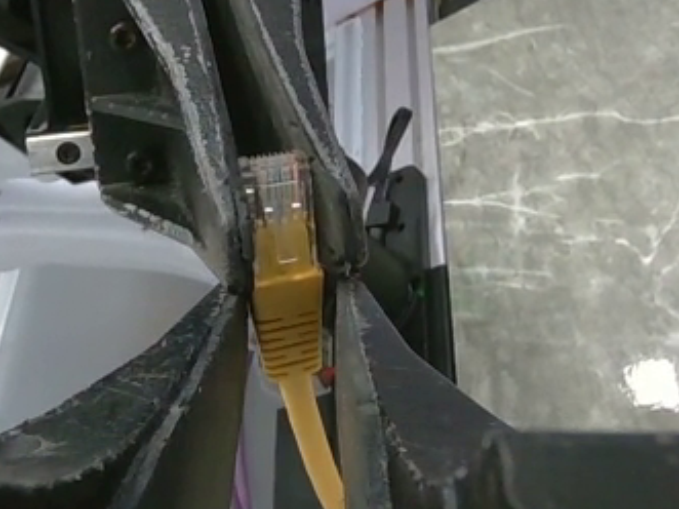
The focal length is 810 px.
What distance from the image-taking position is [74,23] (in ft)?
0.63

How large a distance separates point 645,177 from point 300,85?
357 mm

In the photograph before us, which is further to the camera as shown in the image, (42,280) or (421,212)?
(42,280)

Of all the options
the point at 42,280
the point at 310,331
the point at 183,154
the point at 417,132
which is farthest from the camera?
the point at 42,280

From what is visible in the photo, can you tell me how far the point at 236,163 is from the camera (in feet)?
0.45

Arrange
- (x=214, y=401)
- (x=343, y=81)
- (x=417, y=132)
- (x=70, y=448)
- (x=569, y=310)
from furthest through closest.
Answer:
(x=343, y=81) > (x=417, y=132) > (x=569, y=310) > (x=214, y=401) > (x=70, y=448)

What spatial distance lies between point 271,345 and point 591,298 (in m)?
0.33

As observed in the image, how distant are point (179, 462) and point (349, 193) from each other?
6.1 centimetres

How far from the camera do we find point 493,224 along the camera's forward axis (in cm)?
50.5

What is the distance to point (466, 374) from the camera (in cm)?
46.8

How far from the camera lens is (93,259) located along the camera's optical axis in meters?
0.48

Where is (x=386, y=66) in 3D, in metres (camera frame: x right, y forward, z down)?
(0.037, 0.638, -0.150)

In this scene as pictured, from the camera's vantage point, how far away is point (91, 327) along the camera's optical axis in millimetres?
719

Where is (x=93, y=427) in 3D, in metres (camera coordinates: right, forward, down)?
(-0.025, 0.082, 0.017)

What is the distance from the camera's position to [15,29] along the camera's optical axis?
0.884 ft

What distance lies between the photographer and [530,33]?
56.0cm

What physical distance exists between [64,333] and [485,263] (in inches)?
16.71

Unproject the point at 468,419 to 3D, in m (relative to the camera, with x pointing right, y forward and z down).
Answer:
(0.013, 0.085, 0.017)

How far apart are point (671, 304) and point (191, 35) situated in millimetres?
336

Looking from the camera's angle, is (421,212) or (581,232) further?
(421,212)

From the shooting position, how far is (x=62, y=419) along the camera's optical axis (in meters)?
0.09

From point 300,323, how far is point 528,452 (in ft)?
0.36
